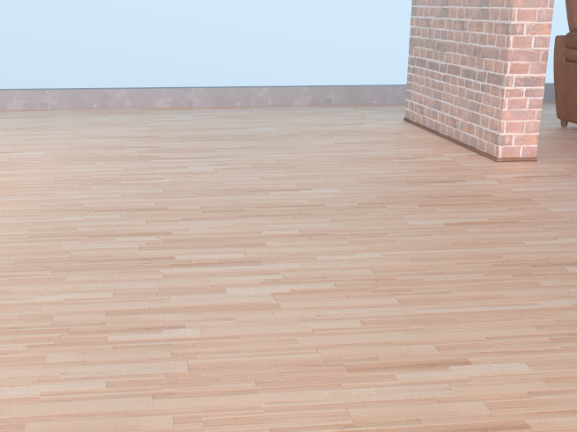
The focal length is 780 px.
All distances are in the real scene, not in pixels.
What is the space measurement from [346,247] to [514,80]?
5.76 feet

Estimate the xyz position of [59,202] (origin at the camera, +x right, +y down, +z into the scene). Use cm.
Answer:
(-89, -5, 299)

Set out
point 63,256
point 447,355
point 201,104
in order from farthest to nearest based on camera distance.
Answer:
point 201,104
point 63,256
point 447,355

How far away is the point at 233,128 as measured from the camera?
4.81 meters

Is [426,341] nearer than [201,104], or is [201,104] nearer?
[426,341]

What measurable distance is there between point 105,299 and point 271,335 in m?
0.49

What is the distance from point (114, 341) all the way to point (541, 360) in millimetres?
954

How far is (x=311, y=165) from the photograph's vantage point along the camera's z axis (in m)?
3.76

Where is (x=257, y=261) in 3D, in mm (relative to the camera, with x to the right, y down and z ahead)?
(-94, 139, 2355)

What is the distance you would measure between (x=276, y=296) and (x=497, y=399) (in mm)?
693

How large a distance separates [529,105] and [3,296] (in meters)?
2.76

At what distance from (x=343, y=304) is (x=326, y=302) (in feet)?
0.15

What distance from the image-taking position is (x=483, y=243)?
8.50 ft

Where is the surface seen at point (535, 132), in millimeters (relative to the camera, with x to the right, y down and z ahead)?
(1200, -407, 3917)

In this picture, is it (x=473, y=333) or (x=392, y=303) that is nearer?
(x=473, y=333)

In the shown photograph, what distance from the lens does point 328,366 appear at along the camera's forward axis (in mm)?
1686

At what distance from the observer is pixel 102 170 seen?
3.59 meters

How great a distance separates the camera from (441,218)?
9.44ft

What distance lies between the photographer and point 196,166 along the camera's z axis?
370 cm

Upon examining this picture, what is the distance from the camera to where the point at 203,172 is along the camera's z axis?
3.57 m

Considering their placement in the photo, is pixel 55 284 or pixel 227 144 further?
pixel 227 144

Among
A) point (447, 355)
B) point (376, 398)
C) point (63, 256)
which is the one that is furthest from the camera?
point (63, 256)

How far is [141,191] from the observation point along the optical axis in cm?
320
